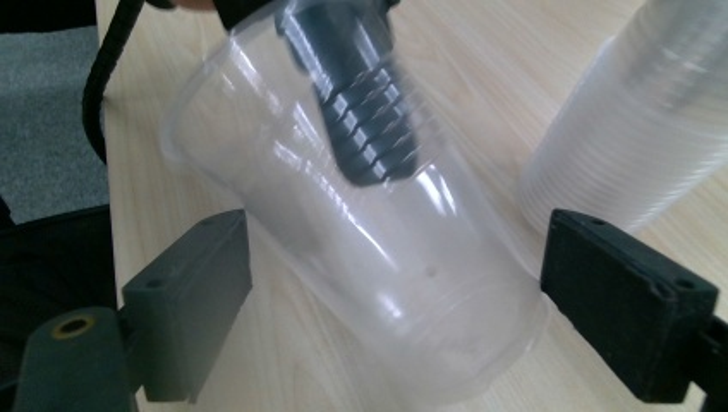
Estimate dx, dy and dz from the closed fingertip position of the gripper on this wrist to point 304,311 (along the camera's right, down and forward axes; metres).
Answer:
(-0.038, 0.046, 0.072)

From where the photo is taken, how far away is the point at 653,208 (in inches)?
7.19

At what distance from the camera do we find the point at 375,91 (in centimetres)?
11.0

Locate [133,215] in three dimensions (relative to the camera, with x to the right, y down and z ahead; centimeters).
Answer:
(-13.2, 0.6, 21.3)

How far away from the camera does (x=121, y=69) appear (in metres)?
0.286

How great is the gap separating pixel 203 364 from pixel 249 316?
11.2 cm

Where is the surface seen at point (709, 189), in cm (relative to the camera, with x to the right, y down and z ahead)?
(23.5, -1.1, 25.1)

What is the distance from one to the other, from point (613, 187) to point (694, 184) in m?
0.034

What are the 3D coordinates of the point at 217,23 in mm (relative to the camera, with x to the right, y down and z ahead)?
(-131, -163, 331)

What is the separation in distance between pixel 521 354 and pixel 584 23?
1.177 feet

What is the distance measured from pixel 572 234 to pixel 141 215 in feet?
0.710

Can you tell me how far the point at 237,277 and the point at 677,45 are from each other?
170 mm

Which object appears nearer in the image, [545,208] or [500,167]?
[545,208]

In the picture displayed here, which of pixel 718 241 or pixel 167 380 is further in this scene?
pixel 718 241

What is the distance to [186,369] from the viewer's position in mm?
67

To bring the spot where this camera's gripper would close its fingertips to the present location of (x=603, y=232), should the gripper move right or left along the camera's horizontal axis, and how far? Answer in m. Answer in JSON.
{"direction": "right", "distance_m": 0.046}

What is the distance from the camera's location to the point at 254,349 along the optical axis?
172 mm

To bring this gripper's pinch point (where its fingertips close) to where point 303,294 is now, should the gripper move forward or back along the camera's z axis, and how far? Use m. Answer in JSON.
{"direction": "forward", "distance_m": 0.077}

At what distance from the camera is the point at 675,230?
0.229 m

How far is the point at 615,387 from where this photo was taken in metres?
0.173

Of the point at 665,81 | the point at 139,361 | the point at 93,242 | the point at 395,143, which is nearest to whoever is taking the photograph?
the point at 139,361

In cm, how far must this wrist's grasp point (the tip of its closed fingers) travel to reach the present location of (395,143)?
2.6

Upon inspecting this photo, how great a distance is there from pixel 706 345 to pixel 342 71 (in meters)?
0.099

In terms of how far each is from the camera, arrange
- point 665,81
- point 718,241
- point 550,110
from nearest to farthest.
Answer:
point 665,81 < point 718,241 < point 550,110

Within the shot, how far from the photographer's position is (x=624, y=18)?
0.387 m

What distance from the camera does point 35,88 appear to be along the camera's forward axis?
115.1 cm

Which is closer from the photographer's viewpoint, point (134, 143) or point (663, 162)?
point (663, 162)
